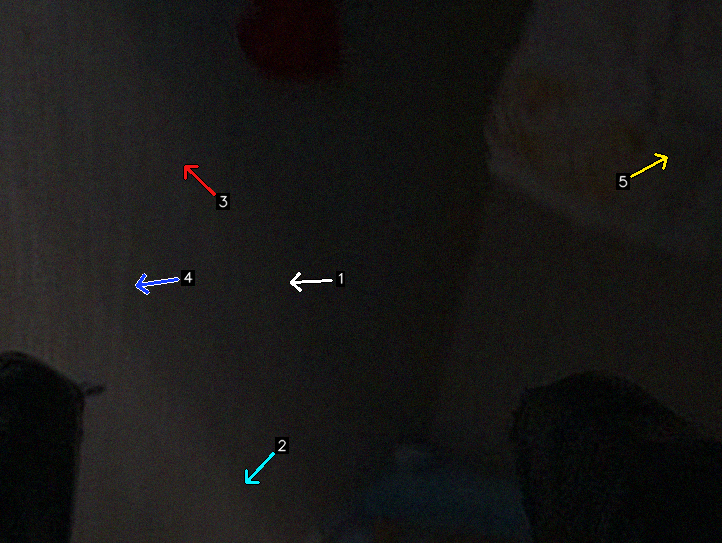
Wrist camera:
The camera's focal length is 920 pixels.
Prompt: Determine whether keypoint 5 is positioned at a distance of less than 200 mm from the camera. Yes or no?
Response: No.

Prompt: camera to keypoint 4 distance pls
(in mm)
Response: Estimated at 423 mm.

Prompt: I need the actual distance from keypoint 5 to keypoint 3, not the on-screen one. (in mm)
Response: ~201 mm

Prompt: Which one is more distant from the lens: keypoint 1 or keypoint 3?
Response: Keypoint 1, I'd say.

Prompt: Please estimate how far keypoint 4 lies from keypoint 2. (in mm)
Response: Just about 189 mm.

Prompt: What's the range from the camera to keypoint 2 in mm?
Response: 561 mm or so.

